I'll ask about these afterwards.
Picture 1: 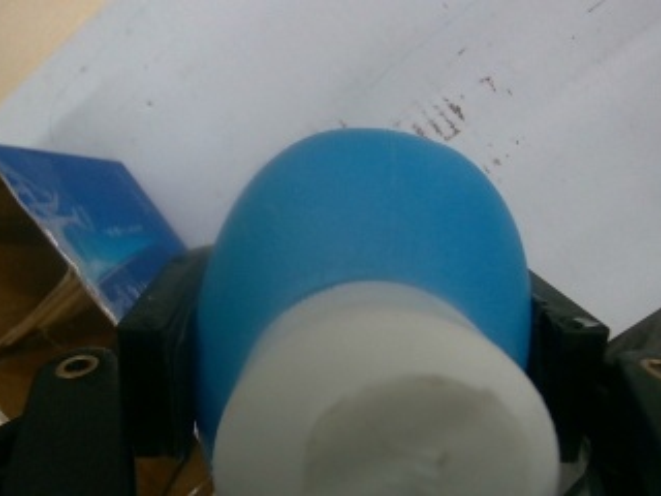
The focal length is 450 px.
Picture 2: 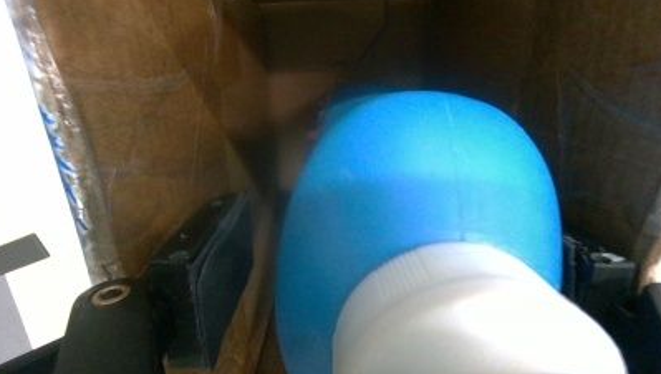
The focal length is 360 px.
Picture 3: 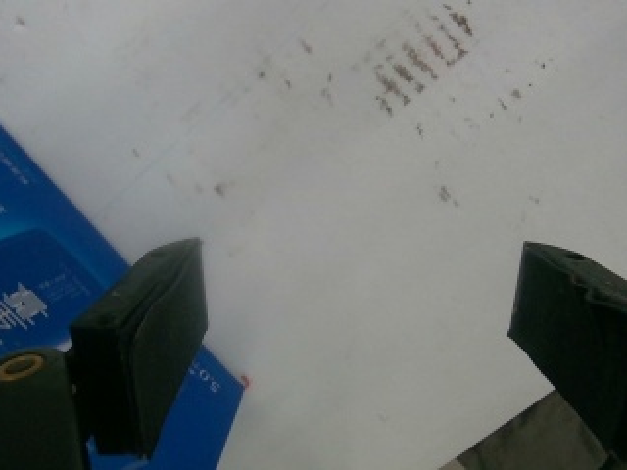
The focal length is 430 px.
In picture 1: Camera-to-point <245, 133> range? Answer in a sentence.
It's 0.391 metres away.
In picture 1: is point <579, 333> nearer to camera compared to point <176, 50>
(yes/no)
yes
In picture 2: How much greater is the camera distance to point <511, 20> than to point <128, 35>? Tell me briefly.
By about 0.040 metres.
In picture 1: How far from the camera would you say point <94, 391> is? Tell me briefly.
Estimated at 0.062 metres.
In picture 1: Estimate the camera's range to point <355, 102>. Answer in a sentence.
It's 0.386 metres away.
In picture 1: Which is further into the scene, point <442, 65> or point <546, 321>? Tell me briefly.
point <442, 65>
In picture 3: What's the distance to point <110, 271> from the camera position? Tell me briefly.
0.260 metres, roughly.
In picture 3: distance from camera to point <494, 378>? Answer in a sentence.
The camera is 0.299 metres from point <494, 378>.
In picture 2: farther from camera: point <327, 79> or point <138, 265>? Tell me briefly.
Point <327, 79>, I'd say.
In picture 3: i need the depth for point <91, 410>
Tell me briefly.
Looks like 0.068 metres.
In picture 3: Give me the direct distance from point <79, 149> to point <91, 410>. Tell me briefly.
Best guess: 0.247 metres.
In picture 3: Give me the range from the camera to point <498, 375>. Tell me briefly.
Roughly 0.299 metres.
